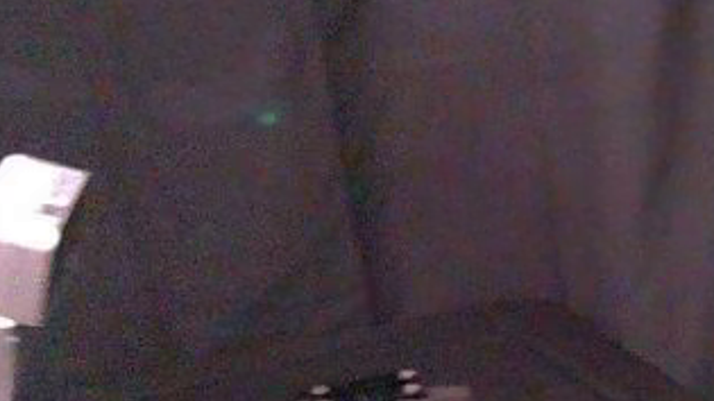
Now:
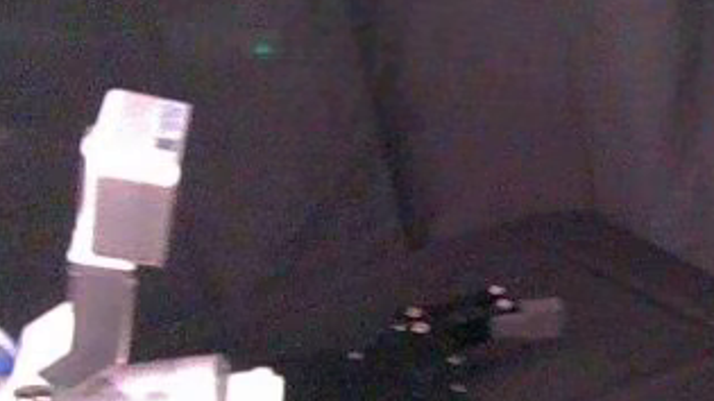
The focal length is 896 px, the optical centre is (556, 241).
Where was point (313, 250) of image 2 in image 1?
[276, 320]
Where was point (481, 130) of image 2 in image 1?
[453, 214]
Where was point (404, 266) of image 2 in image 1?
[364, 342]
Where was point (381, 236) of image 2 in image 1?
[346, 311]
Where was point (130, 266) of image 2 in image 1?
[9, 323]
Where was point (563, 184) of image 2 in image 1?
[532, 273]
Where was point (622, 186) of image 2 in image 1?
[590, 280]
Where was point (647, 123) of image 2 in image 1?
[618, 219]
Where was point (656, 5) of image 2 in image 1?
[632, 106]
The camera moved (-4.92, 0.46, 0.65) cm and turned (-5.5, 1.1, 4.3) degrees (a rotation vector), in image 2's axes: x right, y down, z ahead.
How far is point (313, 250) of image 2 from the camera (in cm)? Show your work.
In image 1: (276, 320)
Lens distortion: small
Corrected for the turn = (276, 320) rotated by (5.5, -1.1, -4.3) degrees = (262, 256)
Shift in x = 262 - 313 = -51 px
Pixels from centre = 262 - 556 = -294 px
Depth = (focal length * move right - pixels from centre * move ahead) / shift = (896 * (-4.92) - (-294) * 0.65) / (-51) = (-4408.32 - (-191.1)) / (-51) = -4217.22 / (-51) = 82.7 cm
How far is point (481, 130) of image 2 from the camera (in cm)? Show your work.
In image 1: (453, 214)
Lens distortion: small
Corrected for the turn = (453, 214) rotated by (5.5, -1.1, -4.3) degrees = (430, 136)
Shift in x = 430 - 481 = -51 px
Pixels from centre = 430 - 556 = -126 px
Depth = (focal length * move right - pixels from centre * move ahead) / shift = (896 * (-4.92) - (-126) * 0.65) / (-51) = (-4408.32 - (-81.9)) / (-51) = -4326.42 / (-51) = 84.8 cm
